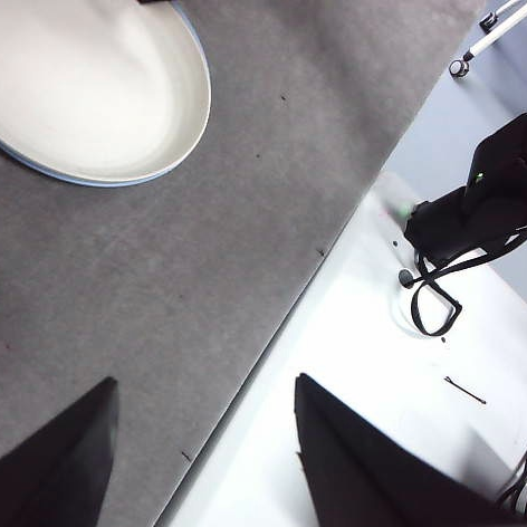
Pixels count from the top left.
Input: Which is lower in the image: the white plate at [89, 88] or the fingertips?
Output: the fingertips
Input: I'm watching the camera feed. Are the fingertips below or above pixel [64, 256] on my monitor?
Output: below
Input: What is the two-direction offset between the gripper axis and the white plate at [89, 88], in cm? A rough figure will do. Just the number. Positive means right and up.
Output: -9, 6
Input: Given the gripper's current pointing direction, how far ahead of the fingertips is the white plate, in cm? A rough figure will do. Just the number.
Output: 32
